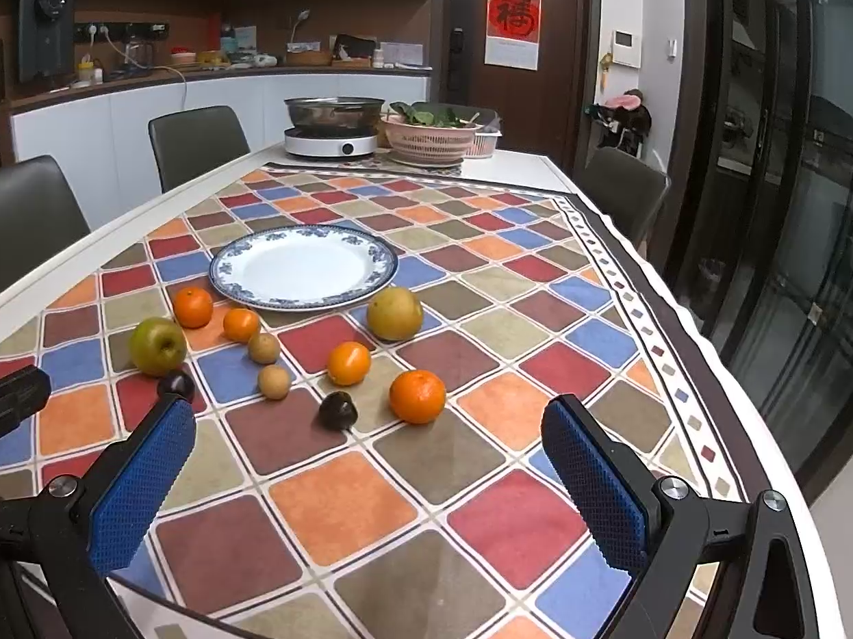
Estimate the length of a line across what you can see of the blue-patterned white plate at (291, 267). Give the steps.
True size: about 21.5 cm
Edges: (209, 274), (397, 262)
Size in pixels = sqrt((397 - 209)^2 + (274 - 262)^2) = 188 px
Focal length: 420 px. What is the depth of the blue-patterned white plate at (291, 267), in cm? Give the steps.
Depth = focal length * true size / size in pixels = 420 * 21.5 / 188 = 48.0 cm
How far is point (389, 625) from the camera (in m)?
0.154
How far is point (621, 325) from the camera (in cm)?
40.1
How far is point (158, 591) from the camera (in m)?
0.155
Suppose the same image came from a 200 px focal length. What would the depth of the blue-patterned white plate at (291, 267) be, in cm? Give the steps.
Depth = focal length * true size / size in pixels = 200 * 21.5 / 188 = 22.9 cm
